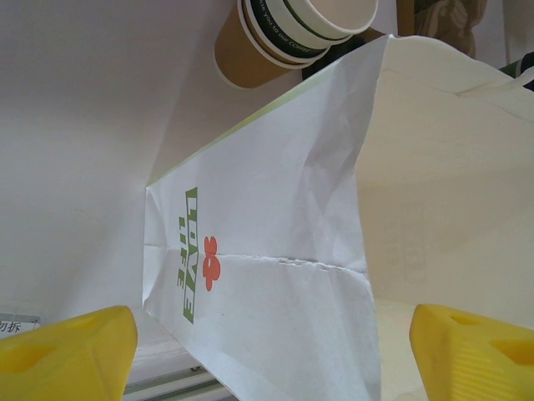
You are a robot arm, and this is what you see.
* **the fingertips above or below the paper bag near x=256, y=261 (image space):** Below.
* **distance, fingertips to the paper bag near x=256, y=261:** 3 cm.
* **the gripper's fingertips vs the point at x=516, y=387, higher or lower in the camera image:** Higher.
